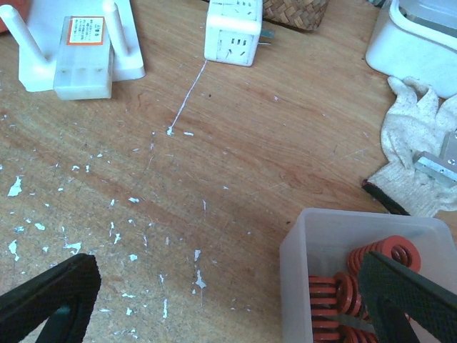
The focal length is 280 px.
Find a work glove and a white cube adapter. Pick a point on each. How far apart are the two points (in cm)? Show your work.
Work glove: at (416, 126), depth ≈ 31.6 cm
White cube adapter: at (233, 21), depth ≈ 28.1 cm
Offset across the image ≈ 23.5 cm
Depth offset = 31.6 - 28.1 = 3.5 cm
Total distance = √(offset across the image² + depth offset²) = √(23.5² + 3.5²) = 23.8 cm
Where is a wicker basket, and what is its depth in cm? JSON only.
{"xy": [303, 14], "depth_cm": 33.6}
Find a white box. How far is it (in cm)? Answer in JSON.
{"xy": [316, 246], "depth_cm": 24.3}
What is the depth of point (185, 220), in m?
0.243
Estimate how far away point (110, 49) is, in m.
0.276
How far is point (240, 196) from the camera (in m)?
0.259
